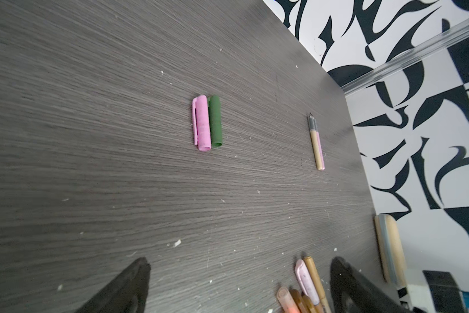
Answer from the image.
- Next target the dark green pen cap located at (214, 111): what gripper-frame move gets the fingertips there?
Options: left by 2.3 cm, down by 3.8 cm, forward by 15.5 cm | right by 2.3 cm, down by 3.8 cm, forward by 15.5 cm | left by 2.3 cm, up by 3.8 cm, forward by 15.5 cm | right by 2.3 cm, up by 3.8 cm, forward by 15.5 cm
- left by 2.3 cm, up by 3.8 cm, forward by 15.5 cm
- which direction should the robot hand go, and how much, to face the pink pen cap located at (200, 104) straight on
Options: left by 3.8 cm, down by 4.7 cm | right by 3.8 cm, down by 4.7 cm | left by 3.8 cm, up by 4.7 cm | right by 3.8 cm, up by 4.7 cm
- left by 3.8 cm, up by 4.7 cm
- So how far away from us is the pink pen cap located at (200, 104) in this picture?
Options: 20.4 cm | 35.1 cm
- 20.4 cm
